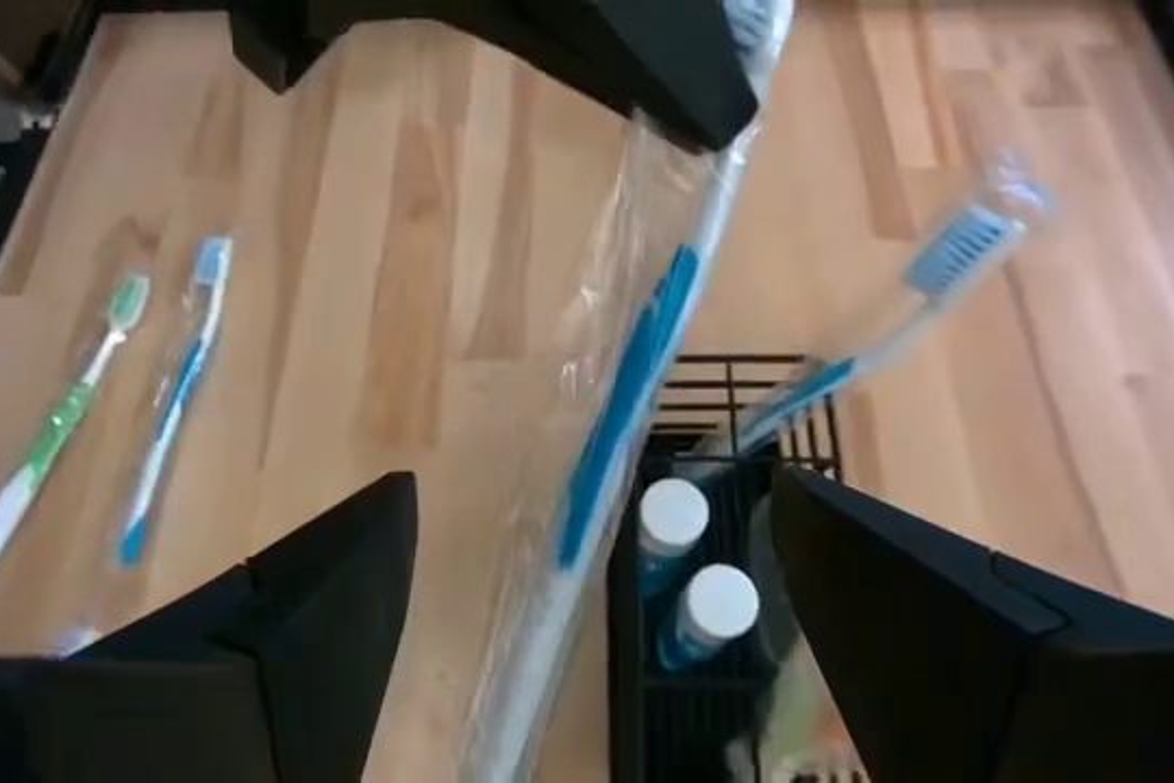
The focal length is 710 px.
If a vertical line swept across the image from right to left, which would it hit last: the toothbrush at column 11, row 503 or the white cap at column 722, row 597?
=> the toothbrush
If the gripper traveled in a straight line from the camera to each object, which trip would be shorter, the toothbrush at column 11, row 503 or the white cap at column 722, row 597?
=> the white cap
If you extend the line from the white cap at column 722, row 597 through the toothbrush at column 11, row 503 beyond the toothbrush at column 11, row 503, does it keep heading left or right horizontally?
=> left
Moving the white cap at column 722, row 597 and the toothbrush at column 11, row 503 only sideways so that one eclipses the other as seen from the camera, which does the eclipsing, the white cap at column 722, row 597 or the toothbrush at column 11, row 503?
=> the white cap
